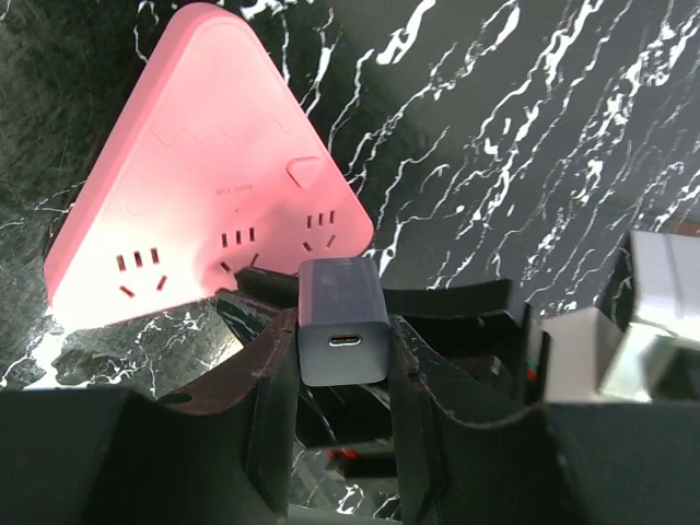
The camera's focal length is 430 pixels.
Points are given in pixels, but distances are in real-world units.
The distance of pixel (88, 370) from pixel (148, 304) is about 6.3 cm.
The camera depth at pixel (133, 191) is 15.4 cm.
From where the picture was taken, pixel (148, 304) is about 18.1 cm away.
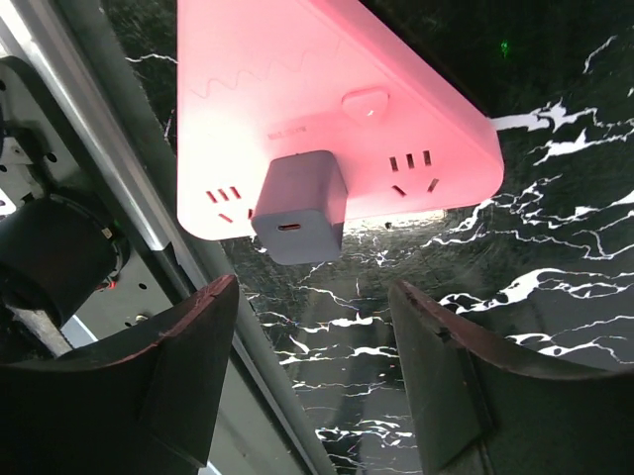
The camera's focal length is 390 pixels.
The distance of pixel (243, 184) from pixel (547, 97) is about 13.1 cm.
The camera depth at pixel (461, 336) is 9.1 cm.
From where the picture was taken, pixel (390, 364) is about 28.8 cm away.
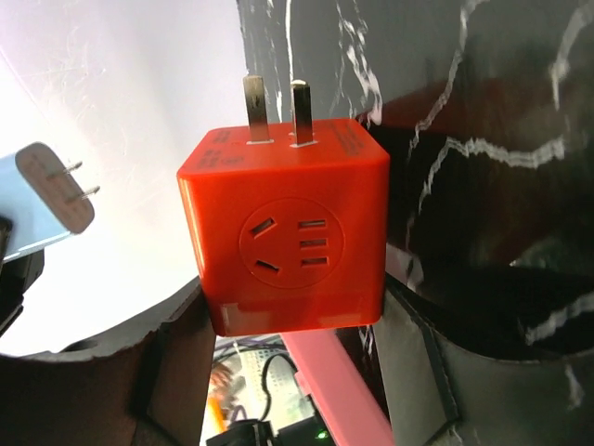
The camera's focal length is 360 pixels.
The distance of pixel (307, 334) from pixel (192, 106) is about 30.2 cm.
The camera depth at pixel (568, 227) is 6.8 cm.
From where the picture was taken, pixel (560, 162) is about 6.6 cm away.
